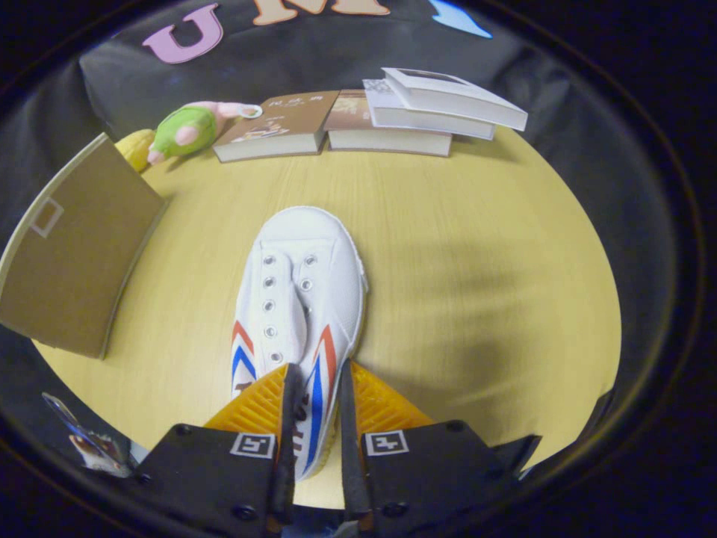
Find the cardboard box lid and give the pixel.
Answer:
(71,250)

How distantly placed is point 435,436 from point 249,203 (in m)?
0.302

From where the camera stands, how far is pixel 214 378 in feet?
0.540

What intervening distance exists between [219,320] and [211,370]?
5.5cm

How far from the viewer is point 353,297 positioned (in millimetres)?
161

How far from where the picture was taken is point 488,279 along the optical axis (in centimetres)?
20.5

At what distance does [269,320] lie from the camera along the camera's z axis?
5.74 inches

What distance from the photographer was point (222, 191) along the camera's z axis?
0.282 m

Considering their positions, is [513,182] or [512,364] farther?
[513,182]

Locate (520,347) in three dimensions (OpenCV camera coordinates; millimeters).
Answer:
(147, 75, 172)

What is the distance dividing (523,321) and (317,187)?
0.897 feet

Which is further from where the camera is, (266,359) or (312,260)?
(312,260)

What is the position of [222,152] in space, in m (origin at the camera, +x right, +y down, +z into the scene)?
(-0.201, -0.213, 0.298)

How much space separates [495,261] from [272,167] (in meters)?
0.308

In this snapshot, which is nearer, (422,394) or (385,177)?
(422,394)

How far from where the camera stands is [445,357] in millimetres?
172

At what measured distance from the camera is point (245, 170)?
30.2cm

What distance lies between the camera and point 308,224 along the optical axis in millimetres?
187
